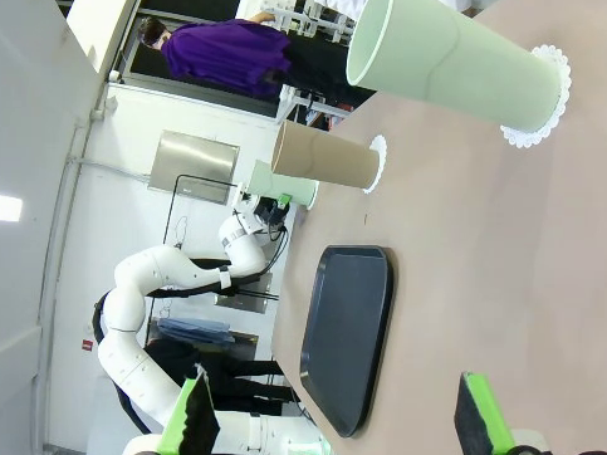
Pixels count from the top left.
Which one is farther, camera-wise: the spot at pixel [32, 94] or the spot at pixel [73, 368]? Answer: spot at pixel [73, 368]
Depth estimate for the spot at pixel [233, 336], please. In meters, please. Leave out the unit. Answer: 4.35
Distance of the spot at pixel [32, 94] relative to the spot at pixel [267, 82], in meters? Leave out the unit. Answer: 1.92
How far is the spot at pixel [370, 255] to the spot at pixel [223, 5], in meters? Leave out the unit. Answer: 4.72
